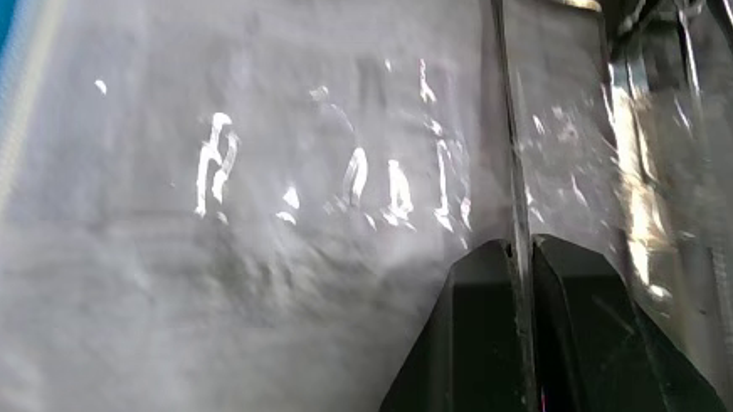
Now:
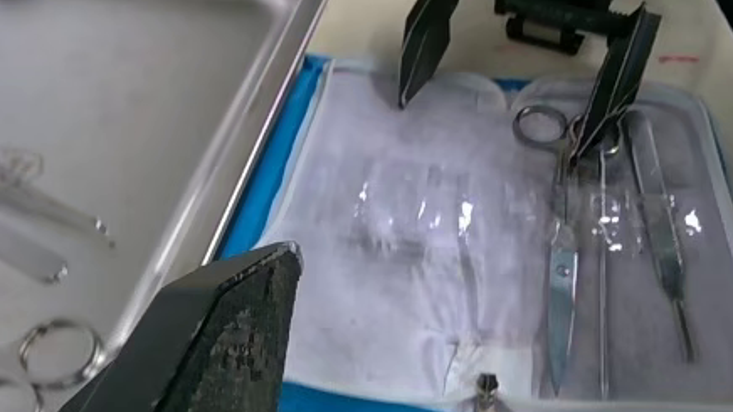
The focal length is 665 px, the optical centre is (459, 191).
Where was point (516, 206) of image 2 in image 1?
[545, 143]
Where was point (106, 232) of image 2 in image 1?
out of view
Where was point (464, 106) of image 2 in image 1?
out of view
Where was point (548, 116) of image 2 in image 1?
out of view
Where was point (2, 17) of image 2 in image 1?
out of view
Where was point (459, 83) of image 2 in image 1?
out of view
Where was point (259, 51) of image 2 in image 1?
out of view
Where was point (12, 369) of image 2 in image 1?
out of view
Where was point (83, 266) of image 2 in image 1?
out of view
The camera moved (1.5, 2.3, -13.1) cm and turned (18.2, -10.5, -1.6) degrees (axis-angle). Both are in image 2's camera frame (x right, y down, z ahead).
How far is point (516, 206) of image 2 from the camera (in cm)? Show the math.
Match in image 1: (545, 143)
Lens distortion: small
With the camera's turn undone = (545, 143) rotated by (-18.2, 10.5, 1.6) degrees = (677, 365)
Disparity in x = 677 − 516 = 161 px
Pixels from centre = 677 − 459 = 218 px
Depth = (focal length × move right − pixels from centre × move ahead) / disparity = (665 × 1.5 − 218 × (-13.1)) / 161 = (997.5 − (-2855.8)) / 161 = 3853.3 / 161 = 23.9 cm
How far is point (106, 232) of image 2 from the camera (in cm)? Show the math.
Match in image 1: out of view, so can't triangulate
Depth by eye ≈ 24.0 cm
